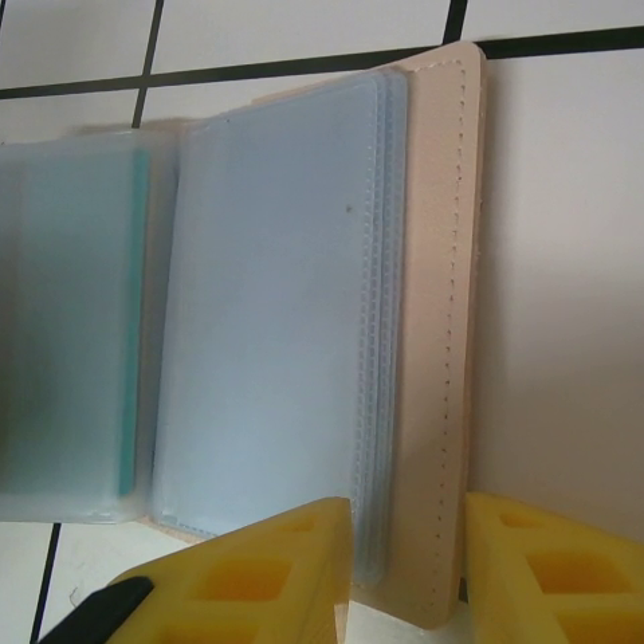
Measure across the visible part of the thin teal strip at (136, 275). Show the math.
Physical size ≈ 8.4 cm
Edge pixels: (126, 494), (142, 151)
Apparent size = sqrt((142 - 126)^2 + (494 - 151)^2) = 343 px
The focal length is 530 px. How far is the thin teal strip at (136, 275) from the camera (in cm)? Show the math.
Distance from the camera = focal length * physical size / apparent size = 530 * 8.4 / 343 = 13.0 cm
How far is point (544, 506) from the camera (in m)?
0.089
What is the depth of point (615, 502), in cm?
8.4
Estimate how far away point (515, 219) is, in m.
0.096
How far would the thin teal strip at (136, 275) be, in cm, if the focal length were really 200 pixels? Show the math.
Distance from the camera = focal length * physical size / apparent size = 200 * 8.4 / 343 = 4.9 cm
